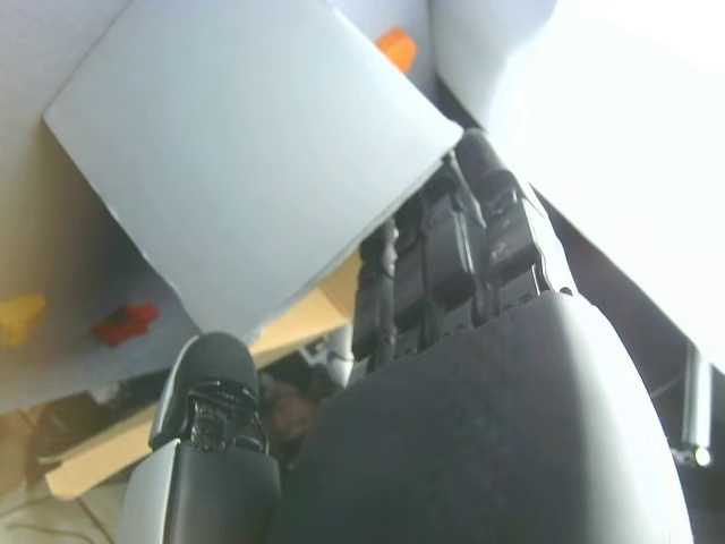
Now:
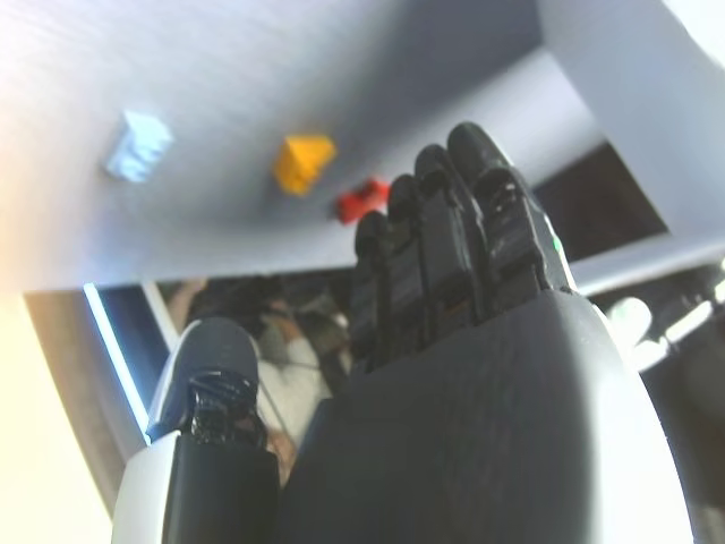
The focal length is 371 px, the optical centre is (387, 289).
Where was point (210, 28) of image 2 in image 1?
out of view
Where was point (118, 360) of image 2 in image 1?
out of view
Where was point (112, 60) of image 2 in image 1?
out of view
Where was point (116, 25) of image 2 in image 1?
out of view
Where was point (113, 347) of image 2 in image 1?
out of view
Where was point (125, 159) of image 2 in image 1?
out of view
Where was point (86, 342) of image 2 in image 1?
out of view
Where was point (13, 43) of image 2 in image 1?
out of view
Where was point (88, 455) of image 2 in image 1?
out of view
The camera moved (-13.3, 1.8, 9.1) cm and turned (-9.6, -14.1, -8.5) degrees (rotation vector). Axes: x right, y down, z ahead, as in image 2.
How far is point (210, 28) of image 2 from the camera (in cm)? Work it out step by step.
Match in image 1: out of view, so can't triangulate
Depth ≈ 14.2 cm
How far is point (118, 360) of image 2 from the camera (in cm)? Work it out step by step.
Match in image 1: out of view, so can't triangulate
Depth ≈ 48.2 cm
